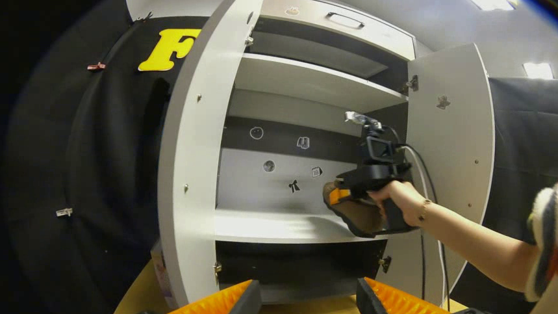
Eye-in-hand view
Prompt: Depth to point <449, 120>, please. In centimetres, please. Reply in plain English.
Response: I'd estimate 35.0 cm.

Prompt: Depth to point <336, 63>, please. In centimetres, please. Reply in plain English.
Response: I'd estimate 69.8 cm.

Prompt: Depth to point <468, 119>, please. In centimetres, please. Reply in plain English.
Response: I'd estimate 29.6 cm.

